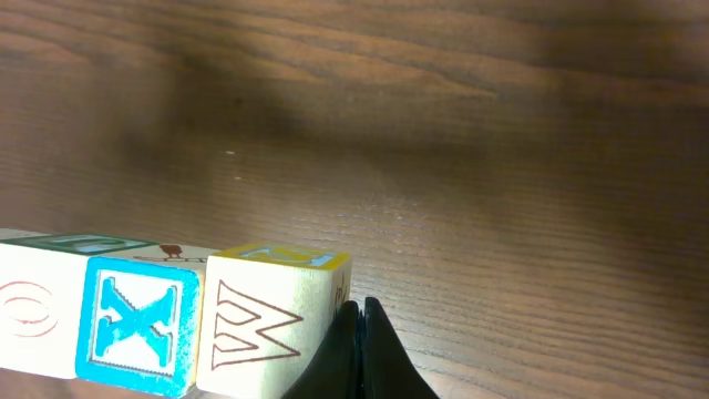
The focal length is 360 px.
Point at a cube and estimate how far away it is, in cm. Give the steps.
Location: (277, 288)
Opposite edges: (203, 314), (326, 328)
Span in pixels = √((326 - 203)² + (328 - 314)²) = 124 px
Real span ≈ 2.9 cm
Distance = focal length · real span / span in pixels = 360 · 2.9 / 124 = 8.4 cm
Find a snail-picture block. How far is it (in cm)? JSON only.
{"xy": [42, 269], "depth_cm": 9.3}
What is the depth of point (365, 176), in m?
0.217
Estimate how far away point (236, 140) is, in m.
0.234
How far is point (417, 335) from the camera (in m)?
0.202
